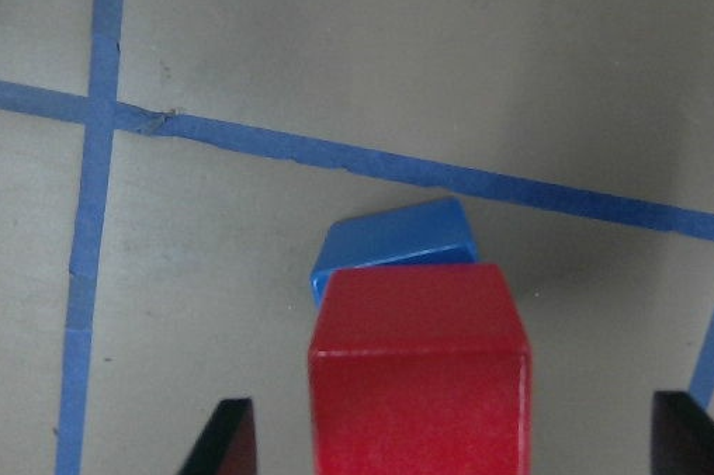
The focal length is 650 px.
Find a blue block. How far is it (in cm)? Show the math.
Location: (430, 233)
Edges: (314, 267), (469, 224)
Span in the image = sqrt((469 - 314)^2 + (267 - 224)^2) = 161 px
Real span ≈ 4.9 cm
Distance from the camera = focal length * real span / span in the image = 650 * 4.9 / 161 = 19.8 cm
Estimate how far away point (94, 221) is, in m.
0.237
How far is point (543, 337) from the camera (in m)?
0.246
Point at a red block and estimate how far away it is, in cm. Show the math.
Location: (420, 357)
Edges: (311, 387), (529, 387)
Span in the image = 529 - 311 = 218 px
Real span ≈ 4.8 cm
Distance from the camera = focal length * real span / span in the image = 650 * 4.8 / 218 = 14.3 cm
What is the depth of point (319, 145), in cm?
23.0
